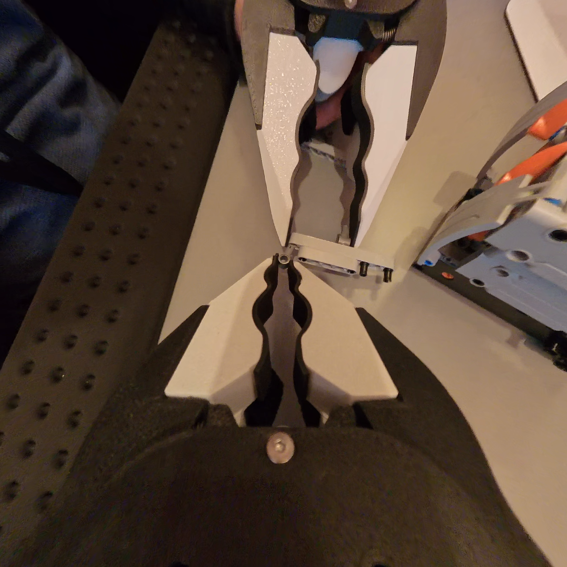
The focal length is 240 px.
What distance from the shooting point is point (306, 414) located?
0.497 feet

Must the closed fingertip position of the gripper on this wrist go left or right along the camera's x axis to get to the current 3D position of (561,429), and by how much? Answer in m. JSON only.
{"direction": "right", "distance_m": 0.156}

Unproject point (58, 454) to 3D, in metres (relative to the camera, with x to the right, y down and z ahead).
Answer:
(-0.135, 0.103, 0.143)

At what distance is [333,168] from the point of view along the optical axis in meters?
0.202

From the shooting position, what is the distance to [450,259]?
0.462 feet

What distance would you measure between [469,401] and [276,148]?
18.5 centimetres

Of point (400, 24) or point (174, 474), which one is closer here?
point (174, 474)

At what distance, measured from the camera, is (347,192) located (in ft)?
0.639

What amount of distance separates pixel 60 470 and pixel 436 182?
0.319 metres

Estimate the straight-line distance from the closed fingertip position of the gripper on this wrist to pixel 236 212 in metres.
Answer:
0.077

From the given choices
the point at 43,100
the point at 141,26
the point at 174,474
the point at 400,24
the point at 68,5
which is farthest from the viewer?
the point at 141,26

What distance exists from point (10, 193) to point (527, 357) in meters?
0.371

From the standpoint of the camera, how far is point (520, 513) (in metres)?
0.125

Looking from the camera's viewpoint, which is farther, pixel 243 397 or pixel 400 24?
pixel 400 24

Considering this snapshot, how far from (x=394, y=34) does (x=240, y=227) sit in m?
0.143

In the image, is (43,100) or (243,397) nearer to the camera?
(243,397)

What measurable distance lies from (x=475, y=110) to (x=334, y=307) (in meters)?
0.237

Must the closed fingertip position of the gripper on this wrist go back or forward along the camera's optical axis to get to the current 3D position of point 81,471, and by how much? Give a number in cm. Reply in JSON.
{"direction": "back", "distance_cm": 10.4}

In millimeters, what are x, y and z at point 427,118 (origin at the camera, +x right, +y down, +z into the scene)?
(124, -142, 205)

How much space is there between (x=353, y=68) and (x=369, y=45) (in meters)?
0.030

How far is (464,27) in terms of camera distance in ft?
0.753

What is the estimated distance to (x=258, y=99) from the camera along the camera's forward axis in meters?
0.122

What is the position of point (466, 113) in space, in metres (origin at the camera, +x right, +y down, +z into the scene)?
(0.155, -0.144, 0.202)

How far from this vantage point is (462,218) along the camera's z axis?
102mm

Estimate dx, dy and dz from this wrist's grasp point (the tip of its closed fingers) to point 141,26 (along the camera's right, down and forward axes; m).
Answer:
(-0.156, -0.268, 0.109)

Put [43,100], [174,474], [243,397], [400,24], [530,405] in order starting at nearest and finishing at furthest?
[174,474] < [243,397] < [400,24] < [530,405] < [43,100]

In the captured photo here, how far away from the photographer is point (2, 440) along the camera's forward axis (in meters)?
0.148
